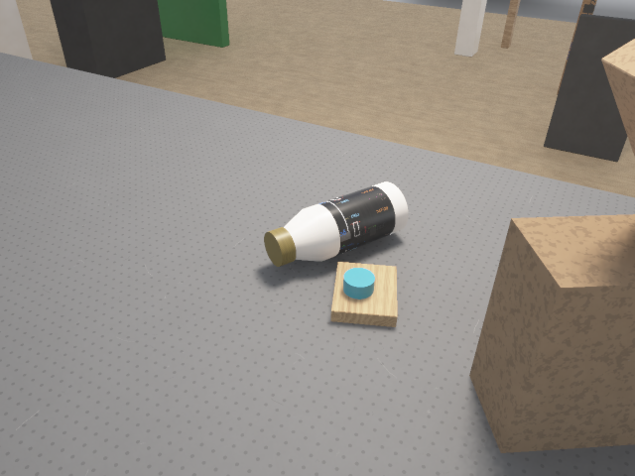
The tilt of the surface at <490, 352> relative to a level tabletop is 90°.
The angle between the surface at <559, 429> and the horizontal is 90°.
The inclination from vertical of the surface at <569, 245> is 90°.
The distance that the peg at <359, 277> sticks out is 1.2 centimeters.
